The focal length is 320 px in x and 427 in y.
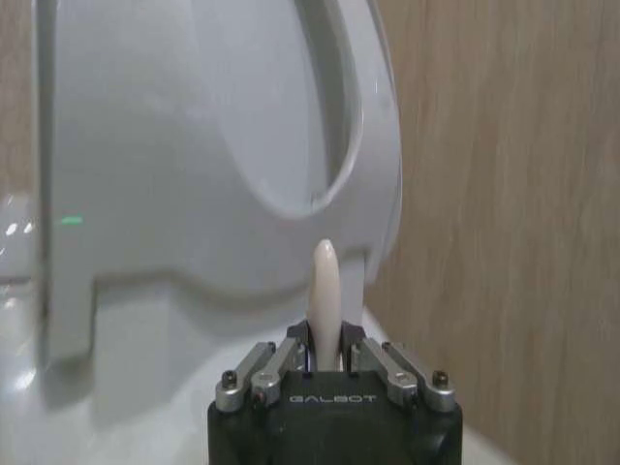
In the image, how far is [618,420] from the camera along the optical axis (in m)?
0.486

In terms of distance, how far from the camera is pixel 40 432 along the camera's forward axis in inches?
8.33

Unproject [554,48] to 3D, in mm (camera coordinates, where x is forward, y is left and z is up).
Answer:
(548, -430, 246)

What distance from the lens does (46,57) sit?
0.171m

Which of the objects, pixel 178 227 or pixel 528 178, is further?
pixel 528 178

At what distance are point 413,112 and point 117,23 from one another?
2.154ft

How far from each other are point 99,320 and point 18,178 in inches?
13.20

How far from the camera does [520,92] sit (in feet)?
1.911

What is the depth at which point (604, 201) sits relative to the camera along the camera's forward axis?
0.499m

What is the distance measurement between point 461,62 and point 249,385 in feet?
2.316

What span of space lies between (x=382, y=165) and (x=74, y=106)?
0.313 m

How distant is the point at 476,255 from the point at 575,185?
0.601 ft

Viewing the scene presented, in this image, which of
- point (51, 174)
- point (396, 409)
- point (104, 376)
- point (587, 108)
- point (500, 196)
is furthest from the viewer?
point (500, 196)

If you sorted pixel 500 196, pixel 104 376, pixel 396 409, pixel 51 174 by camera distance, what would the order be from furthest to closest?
pixel 500 196, pixel 104 376, pixel 51 174, pixel 396 409

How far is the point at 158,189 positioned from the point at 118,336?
88mm

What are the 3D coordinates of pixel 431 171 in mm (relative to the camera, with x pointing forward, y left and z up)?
(700, -269, 105)

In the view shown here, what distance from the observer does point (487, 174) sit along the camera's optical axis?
2.032ft

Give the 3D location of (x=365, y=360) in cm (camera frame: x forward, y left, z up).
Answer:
(15.4, -2.7, -4.7)

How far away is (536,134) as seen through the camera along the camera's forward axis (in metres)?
0.564

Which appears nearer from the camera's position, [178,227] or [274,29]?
[178,227]

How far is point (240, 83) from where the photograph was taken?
0.345 metres

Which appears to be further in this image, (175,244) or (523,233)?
(523,233)

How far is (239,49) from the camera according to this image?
13.64 inches
